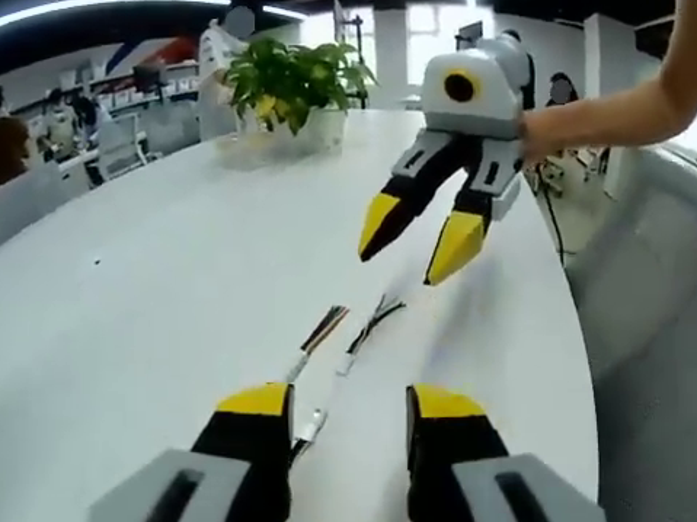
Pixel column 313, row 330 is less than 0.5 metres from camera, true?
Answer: yes
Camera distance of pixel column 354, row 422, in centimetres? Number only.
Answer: 17.7
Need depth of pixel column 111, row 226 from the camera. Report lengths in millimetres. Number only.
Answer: 462
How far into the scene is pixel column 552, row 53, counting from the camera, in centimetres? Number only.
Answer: 351.4
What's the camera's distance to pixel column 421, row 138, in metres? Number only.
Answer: 0.232
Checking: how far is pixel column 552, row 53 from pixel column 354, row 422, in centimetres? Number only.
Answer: 610.9
